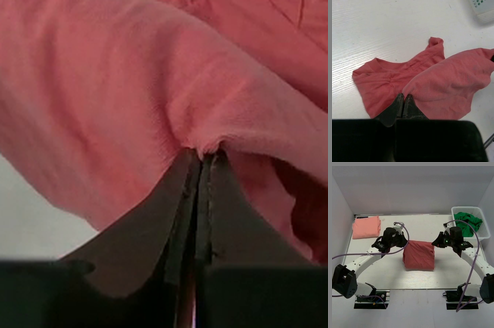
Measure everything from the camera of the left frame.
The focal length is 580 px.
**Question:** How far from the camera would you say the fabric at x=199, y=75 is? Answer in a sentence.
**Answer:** Measured from the camera, the fabric at x=199, y=75 is 16.6 cm away.

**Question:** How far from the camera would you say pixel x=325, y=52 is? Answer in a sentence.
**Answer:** Measured from the camera, pixel x=325, y=52 is 28.3 cm away.

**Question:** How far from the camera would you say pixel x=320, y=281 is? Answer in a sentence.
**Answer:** Measured from the camera, pixel x=320, y=281 is 3.3 cm away.

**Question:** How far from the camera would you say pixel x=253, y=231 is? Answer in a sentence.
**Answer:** Measured from the camera, pixel x=253, y=231 is 9.1 cm away.

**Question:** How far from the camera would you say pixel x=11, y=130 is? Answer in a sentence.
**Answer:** Measured from the camera, pixel x=11, y=130 is 22.9 cm away.

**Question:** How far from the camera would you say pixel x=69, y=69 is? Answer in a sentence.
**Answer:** Measured from the camera, pixel x=69, y=69 is 18.6 cm away.

